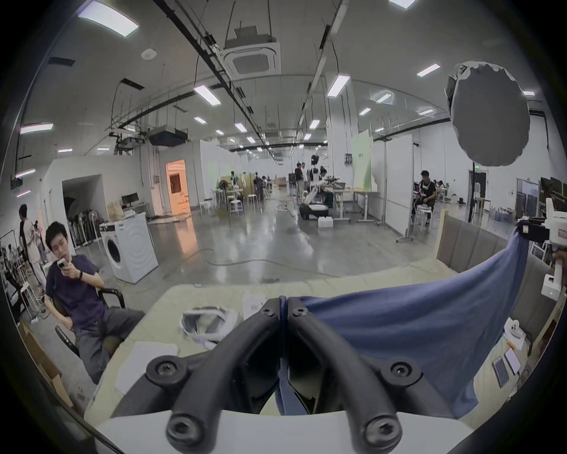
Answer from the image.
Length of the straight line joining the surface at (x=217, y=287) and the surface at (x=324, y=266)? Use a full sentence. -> The straight-line distance between the surface at (x=217, y=287) and the surface at (x=324, y=266) is 1.40 meters.
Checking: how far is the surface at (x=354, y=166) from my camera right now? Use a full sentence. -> The camera depth at the surface at (x=354, y=166) is 4.01 meters.
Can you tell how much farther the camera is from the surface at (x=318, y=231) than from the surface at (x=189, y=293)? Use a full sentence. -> Seen from the camera, the surface at (x=318, y=231) lies further off than the surface at (x=189, y=293) by about 2.39 meters.
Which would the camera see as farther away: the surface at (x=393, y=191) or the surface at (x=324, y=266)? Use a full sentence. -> Of the surface at (x=393, y=191) and the surface at (x=324, y=266), the more distant from the viewpoint is the surface at (x=393, y=191).
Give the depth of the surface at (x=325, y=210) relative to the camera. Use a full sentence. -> Looking through the camera, the surface at (x=325, y=210) is about 3.76 meters away.
